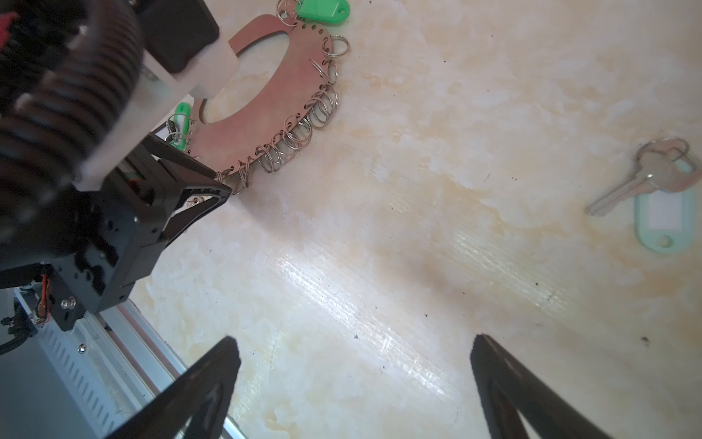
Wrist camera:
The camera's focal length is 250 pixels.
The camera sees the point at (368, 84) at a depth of 7.6 inches.
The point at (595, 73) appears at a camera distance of 5.9 inches.
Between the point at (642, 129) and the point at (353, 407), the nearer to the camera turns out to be the point at (642, 129).
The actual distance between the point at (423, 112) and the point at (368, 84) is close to 1.9 inches.
